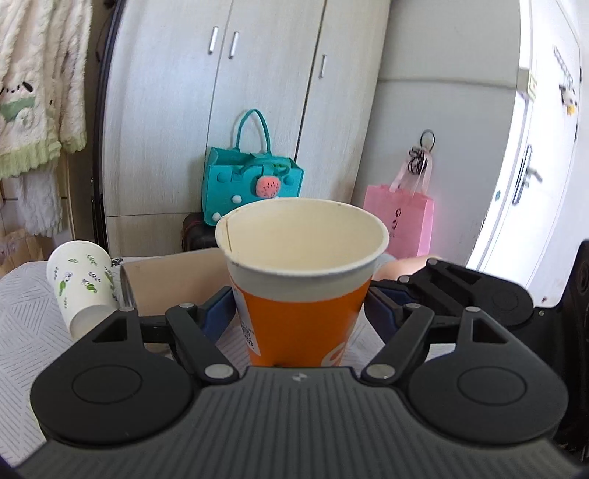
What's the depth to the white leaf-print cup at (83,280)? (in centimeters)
Approx. 16.4 centimeters
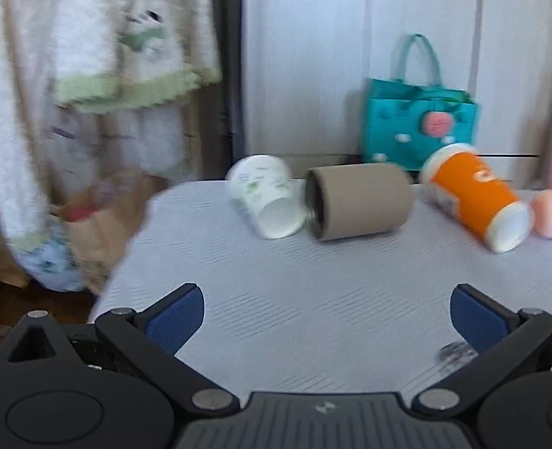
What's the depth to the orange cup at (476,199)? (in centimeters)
Approx. 37.6 centimeters
